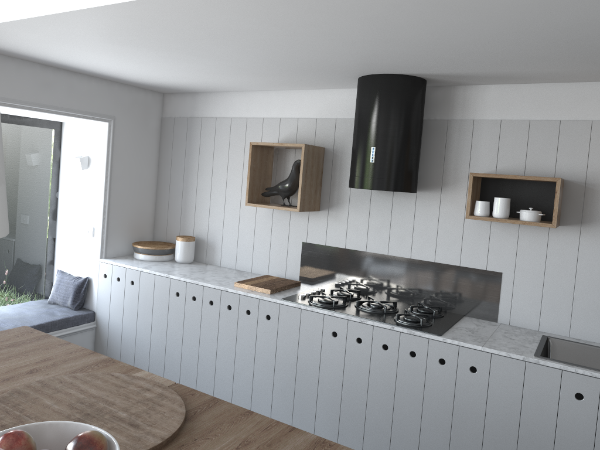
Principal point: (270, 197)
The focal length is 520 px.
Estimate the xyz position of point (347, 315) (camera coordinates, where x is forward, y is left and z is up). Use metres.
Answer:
(2.96, -0.44, -0.68)

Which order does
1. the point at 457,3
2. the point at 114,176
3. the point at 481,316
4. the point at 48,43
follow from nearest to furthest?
the point at 457,3 → the point at 48,43 → the point at 481,316 → the point at 114,176

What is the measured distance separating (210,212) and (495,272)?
2189 millimetres

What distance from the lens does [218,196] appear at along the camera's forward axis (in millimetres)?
4182

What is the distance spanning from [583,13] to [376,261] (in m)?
2.02

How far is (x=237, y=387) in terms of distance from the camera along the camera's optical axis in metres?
3.37

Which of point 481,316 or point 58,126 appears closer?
point 481,316

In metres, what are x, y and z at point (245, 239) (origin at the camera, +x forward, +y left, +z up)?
(4.04, 0.19, -0.33)

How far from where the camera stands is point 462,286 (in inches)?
124

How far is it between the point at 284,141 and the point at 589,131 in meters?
1.93

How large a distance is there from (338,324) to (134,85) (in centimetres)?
253

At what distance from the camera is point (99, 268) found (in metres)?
4.10

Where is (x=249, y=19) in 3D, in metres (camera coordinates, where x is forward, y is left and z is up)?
(2.12, 0.09, 0.73)

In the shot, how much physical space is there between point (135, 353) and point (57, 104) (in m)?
1.91

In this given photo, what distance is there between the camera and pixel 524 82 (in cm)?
296

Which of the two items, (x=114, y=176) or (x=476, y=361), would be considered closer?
(x=476, y=361)

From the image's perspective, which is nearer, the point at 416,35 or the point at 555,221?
the point at 416,35

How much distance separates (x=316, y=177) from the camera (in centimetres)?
359

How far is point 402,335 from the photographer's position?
278 centimetres

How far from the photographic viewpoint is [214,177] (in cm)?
420

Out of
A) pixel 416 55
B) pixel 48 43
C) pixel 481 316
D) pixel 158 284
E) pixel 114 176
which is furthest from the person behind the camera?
pixel 114 176

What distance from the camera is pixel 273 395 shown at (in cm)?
322

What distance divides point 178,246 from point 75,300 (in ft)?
2.98
